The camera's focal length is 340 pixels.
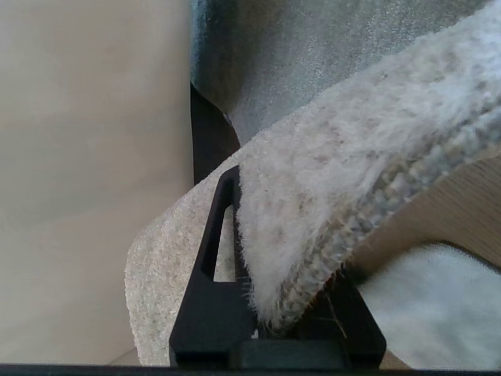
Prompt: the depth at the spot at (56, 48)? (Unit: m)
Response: About 0.236 metres.

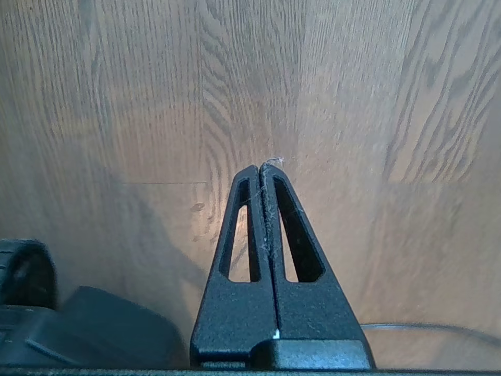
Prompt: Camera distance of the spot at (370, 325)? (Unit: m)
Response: About 0.552 metres.

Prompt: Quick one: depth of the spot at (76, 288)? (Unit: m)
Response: About 0.533 metres.

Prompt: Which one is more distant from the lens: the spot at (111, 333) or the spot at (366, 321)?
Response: The spot at (366, 321).

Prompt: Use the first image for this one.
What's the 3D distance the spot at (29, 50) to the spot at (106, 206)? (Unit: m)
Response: About 0.154 metres.

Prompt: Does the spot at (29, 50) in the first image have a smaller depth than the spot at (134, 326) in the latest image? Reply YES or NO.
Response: YES.

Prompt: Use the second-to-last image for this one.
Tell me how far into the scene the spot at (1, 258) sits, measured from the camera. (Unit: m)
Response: About 0.279 metres.

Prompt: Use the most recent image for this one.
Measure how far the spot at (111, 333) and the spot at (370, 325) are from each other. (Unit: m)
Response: About 0.403 metres.

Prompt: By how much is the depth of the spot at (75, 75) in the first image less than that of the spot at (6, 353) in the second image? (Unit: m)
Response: 0.064 metres.

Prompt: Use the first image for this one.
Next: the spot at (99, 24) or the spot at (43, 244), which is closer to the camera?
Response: The spot at (99, 24).

